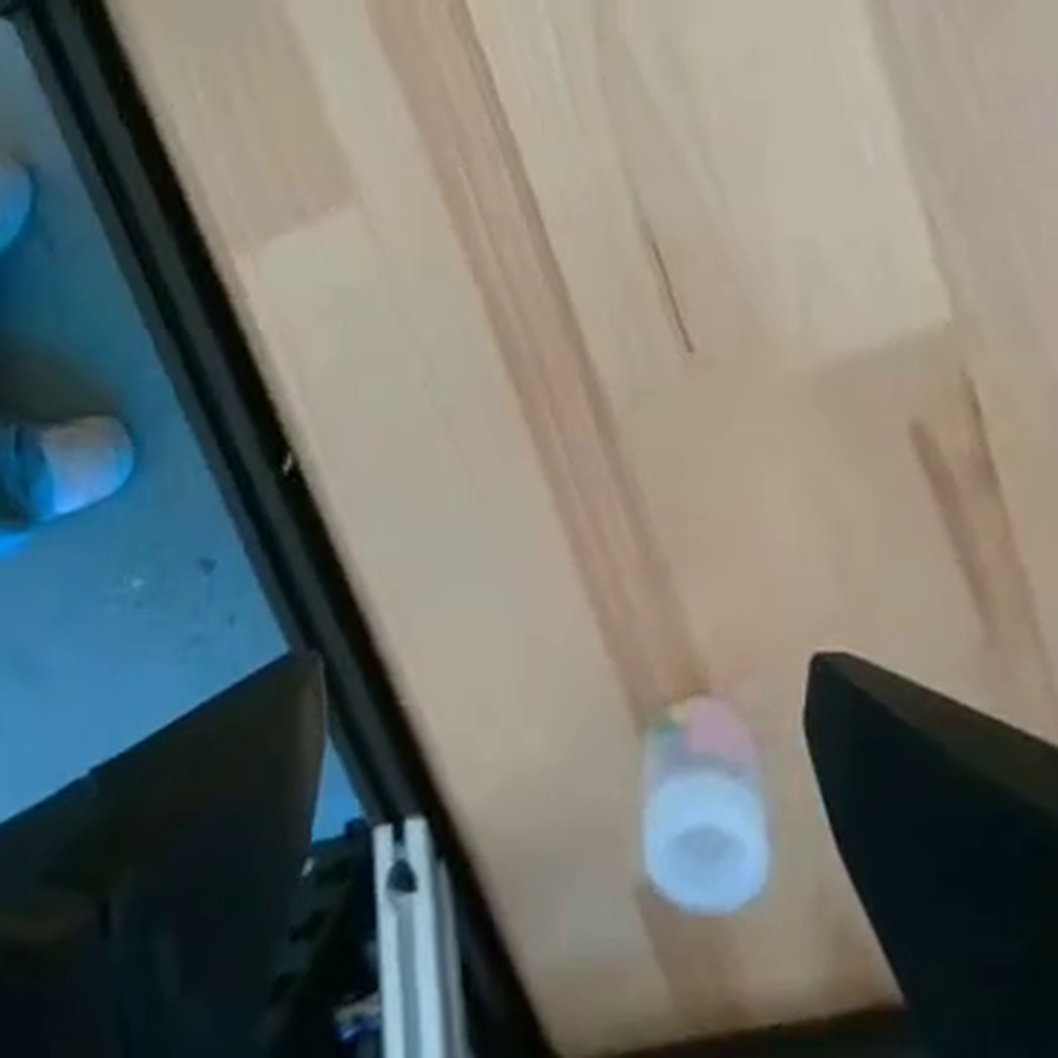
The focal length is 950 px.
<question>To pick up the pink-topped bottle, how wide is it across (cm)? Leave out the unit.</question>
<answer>3.3</answer>
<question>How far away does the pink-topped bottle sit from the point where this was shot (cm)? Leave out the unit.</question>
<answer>24.3</answer>
